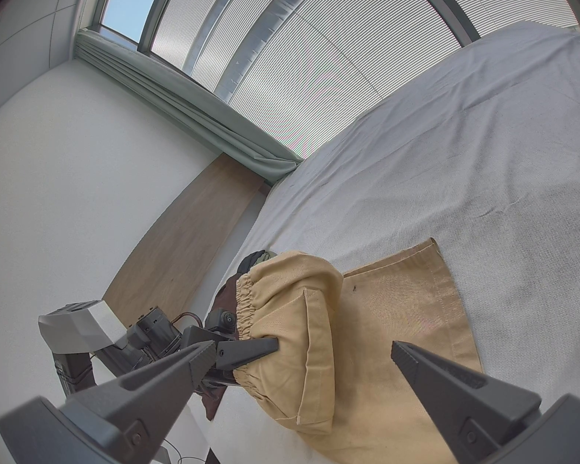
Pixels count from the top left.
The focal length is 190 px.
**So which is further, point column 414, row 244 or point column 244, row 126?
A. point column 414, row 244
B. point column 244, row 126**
B

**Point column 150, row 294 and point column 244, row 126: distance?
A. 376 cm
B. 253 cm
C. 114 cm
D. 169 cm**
C

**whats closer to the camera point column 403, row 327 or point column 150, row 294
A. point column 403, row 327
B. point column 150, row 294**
A

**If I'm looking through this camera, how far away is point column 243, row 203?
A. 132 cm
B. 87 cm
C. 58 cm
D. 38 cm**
A

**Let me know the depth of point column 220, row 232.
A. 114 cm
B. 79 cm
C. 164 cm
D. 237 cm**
A

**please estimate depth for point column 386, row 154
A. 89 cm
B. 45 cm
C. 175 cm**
B

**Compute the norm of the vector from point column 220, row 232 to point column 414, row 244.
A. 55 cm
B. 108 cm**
B

